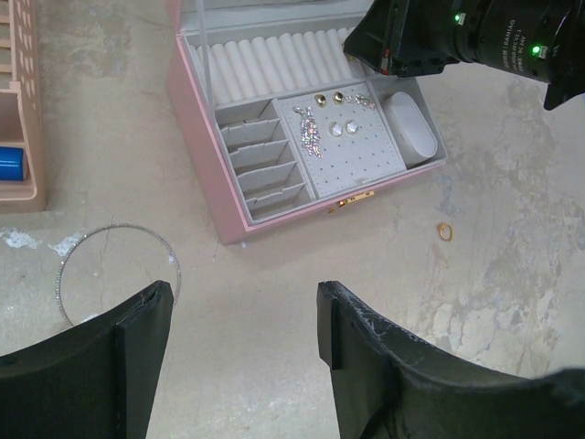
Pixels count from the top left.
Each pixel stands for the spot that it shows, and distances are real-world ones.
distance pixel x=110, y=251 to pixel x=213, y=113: 5.9 in
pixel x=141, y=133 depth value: 14.3 in
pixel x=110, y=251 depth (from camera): 13.1 in
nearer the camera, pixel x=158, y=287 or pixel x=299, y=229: Pixel x=158, y=287
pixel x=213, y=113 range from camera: 12.1 in
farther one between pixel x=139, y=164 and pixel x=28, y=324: Pixel x=139, y=164
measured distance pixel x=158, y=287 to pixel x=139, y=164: 10.2 in
